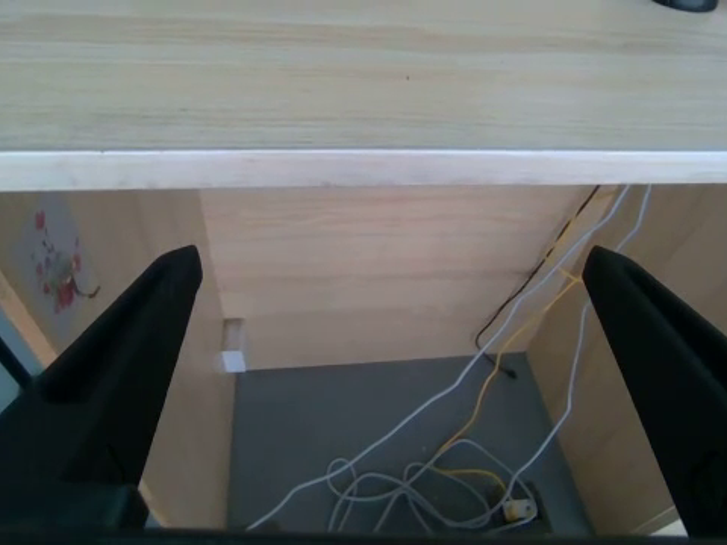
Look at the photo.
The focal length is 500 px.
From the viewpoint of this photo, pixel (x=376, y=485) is 103.3 cm away.
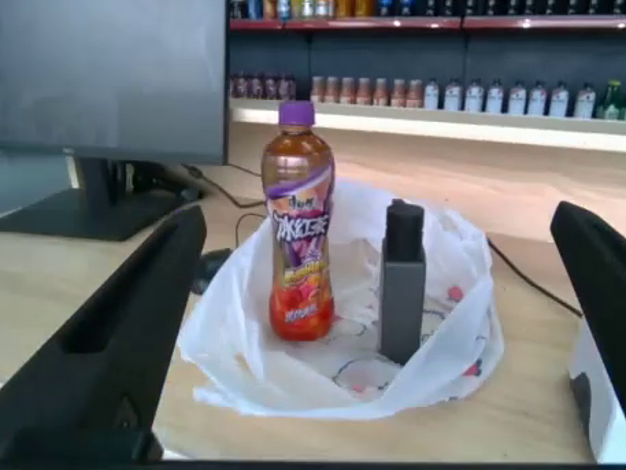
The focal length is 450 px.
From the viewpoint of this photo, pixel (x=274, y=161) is 36.5 cm away.
